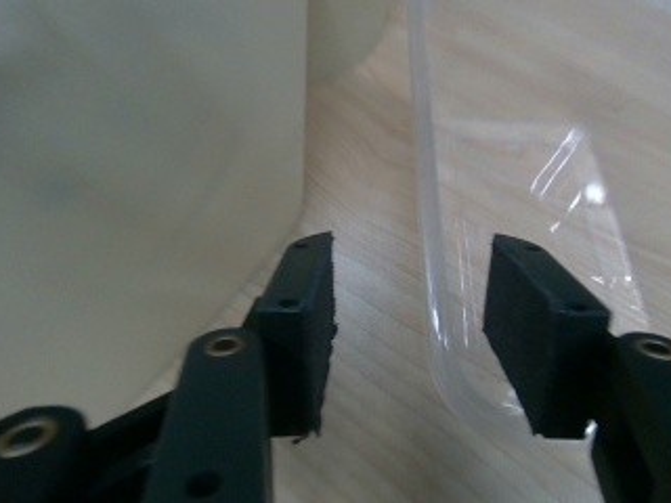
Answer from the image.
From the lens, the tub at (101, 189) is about 4.0 in away.
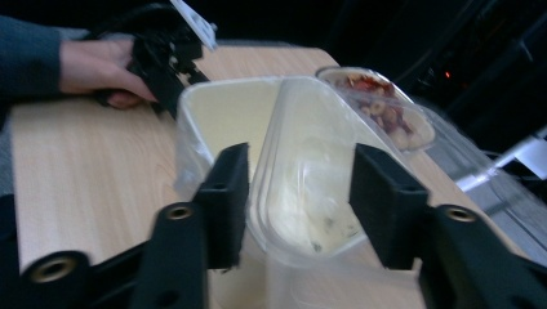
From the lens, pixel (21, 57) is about 11.1 in away.
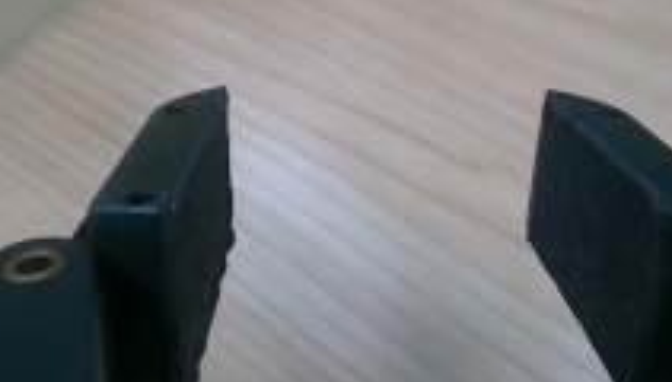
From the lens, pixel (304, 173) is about 7.8 in away.
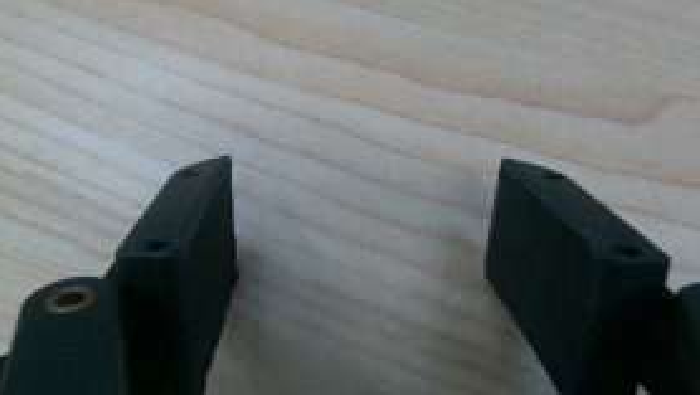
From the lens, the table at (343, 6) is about 5.8 in away.
